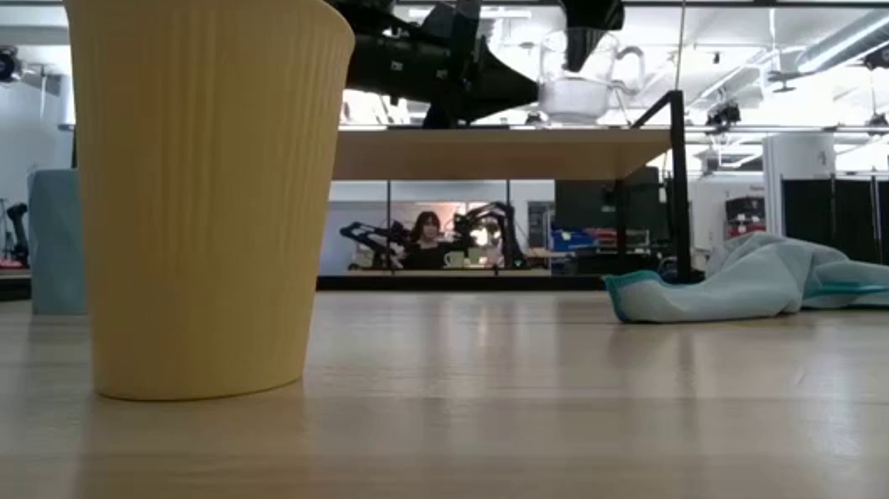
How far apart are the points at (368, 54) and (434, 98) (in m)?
0.072
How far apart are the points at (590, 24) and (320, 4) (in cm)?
25.3
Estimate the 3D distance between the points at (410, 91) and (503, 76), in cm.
8.8
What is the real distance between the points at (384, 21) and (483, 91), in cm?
12.8
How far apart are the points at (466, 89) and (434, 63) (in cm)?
5.1
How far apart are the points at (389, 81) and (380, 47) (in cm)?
3.1
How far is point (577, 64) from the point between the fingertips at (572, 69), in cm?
0.9
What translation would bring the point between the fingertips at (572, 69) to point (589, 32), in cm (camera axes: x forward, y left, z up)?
-1.9, -1.2, 3.1
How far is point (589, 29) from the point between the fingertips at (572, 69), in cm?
4.1
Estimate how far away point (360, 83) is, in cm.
51.4
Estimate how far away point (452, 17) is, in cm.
44.3
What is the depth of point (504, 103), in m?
0.528
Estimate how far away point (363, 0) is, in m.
0.507
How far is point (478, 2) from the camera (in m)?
0.449
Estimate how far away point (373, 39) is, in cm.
50.4
